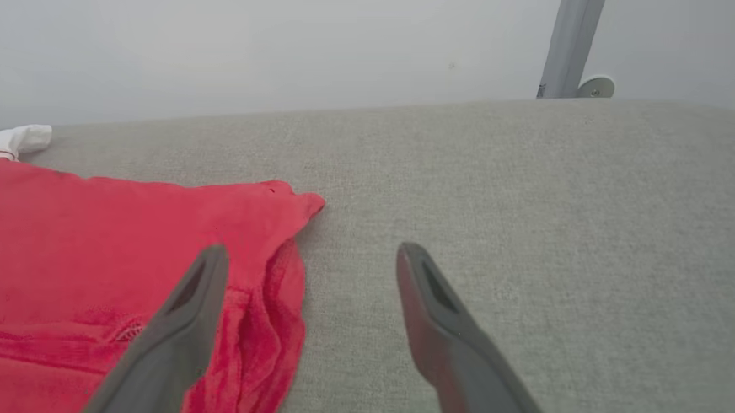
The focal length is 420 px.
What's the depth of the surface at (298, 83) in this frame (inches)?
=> 20.4 inches
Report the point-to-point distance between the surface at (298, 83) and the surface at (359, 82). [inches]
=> 3.0 inches
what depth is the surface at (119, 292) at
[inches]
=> 8.3 inches
